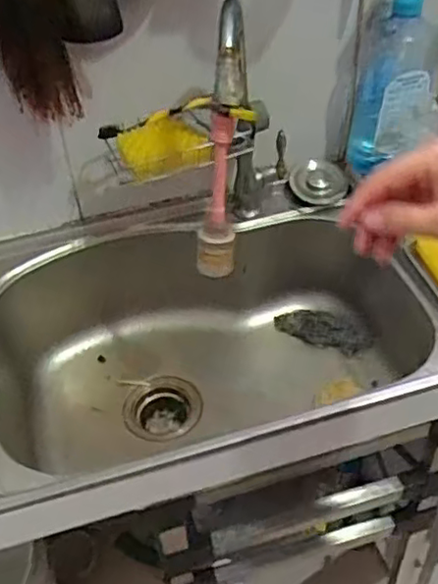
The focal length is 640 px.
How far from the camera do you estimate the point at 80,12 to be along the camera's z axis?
2.303 feet

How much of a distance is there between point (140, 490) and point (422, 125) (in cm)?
58.7

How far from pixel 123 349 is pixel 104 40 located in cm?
44.1

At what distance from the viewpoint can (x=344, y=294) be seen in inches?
37.65

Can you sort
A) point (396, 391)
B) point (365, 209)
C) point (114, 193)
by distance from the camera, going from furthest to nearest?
point (114, 193) → point (396, 391) → point (365, 209)

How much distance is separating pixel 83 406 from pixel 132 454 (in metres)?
0.105

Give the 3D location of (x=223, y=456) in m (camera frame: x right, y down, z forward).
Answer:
(0.004, 0.167, 0.649)

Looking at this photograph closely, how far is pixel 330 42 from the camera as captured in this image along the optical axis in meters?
0.882

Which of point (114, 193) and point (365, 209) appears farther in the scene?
point (114, 193)

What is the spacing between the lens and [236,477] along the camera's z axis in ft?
2.213

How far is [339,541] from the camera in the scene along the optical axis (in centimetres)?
88.6

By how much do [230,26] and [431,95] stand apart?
0.327 metres

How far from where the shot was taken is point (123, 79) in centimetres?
79.2

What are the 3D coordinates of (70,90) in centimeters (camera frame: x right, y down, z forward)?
(-17.0, -22.9, 73.5)

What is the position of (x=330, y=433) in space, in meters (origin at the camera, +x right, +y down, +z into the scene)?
(0.116, 0.148, 0.673)

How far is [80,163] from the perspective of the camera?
0.854 meters

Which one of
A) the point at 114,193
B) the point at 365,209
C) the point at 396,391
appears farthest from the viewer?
the point at 114,193

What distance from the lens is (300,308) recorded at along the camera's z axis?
97.3 cm

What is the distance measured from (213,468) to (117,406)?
0.300 m

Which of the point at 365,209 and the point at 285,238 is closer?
the point at 365,209

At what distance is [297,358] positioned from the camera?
0.944m

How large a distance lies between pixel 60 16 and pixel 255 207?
379mm
